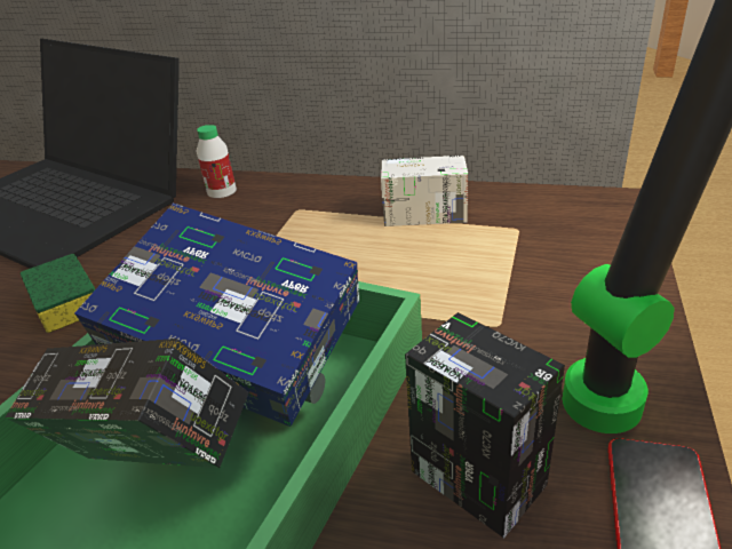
Q: Give me the depth of the sponge at (57, 291).
A) 30 inches B) 63 inches
A: A) 30 inches
Q: Give the depth of the laptop at (84, 161) relative to the camera.
A) 30 inches B) 44 inches C) 20 inches D) 66 inches
A: B) 44 inches
Q: From the camera, how far is the bottle at (214, 162)?
A) 39 inches B) 22 inches C) 7 inches D) 13 inches
A: A) 39 inches
Q: is the spot at (128, 470) behind the box at (482, 419) depth-wise
A) Yes B) No
A: A) Yes
Q: From the camera, how far is the spot at (590, 44)?
A) 27 inches B) 78 inches C) 45 inches D) 133 inches
A: C) 45 inches
Q: How far apart, point to point, are the laptop at (84, 161) and the sponge at (57, 291)?
A) 6 inches B) 17 inches C) 10 inches D) 30 inches
A: B) 17 inches
